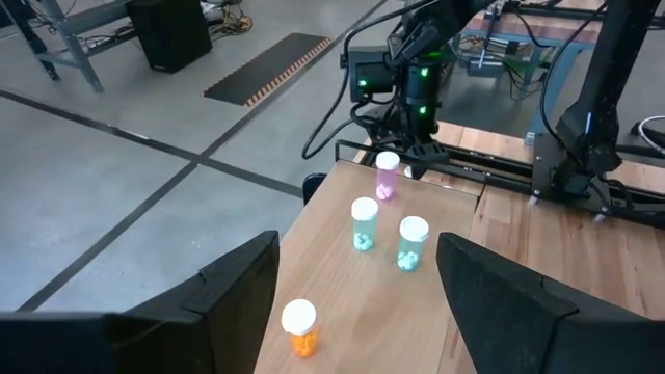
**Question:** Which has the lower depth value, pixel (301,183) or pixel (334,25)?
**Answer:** pixel (301,183)

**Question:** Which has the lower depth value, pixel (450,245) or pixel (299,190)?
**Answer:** pixel (450,245)

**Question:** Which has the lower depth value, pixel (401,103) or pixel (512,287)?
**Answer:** pixel (512,287)

